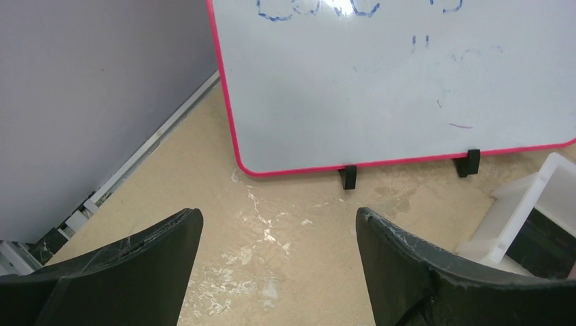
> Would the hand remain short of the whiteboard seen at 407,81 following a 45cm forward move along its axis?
no
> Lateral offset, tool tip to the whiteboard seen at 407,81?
right: 13.1cm
